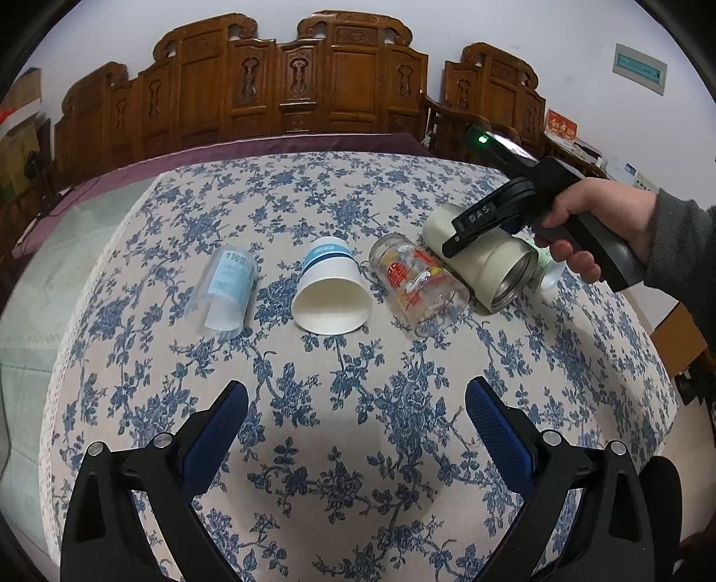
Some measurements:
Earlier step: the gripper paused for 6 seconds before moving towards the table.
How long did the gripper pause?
The gripper paused for 6 seconds.
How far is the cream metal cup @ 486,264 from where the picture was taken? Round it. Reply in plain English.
The cream metal cup @ 486,264 sits about 26 centimetres away.
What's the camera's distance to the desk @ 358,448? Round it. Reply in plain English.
The depth is 20 centimetres.
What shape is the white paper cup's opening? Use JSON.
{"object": "white paper cup", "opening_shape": "round"}
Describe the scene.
Several cups and cup-like containers lie on their sides on a table covered with a floral cloth. A hand reaches in from the right holding a black device with a green light. Carved wooden seating stands behind the table, and the dark gripper jaws are visible at the bottom.
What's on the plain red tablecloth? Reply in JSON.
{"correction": "The tablecloth is not plain red; it is whitish with a blue floral pattern", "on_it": "cups and cup-like containers lying on their sides"}
